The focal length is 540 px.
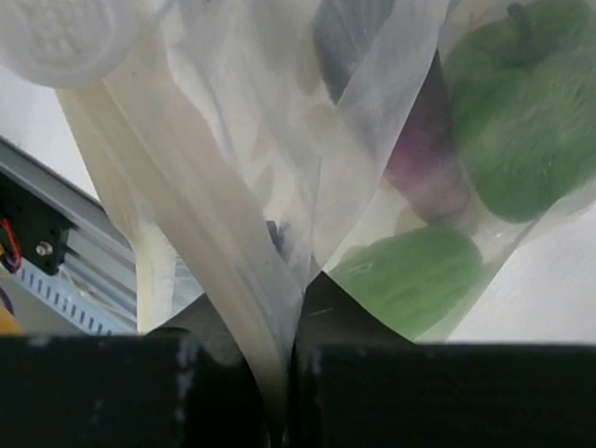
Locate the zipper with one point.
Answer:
(193,229)

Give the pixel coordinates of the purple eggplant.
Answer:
(424,165)

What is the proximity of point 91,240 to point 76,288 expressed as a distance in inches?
2.70

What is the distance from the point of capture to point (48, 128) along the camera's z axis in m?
0.43

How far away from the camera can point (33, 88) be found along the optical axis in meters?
0.41

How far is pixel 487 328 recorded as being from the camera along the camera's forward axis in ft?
1.18

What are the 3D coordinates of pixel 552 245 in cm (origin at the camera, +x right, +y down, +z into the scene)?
(14.9, 1.1, 32.0)

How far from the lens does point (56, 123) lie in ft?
1.39

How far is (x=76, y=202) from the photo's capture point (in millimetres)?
451

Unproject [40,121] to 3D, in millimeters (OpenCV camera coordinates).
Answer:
(-214, -87, 428)

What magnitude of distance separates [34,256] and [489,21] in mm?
429

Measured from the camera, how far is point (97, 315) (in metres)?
0.51

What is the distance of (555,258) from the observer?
32.3cm

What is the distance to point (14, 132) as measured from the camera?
44.4cm
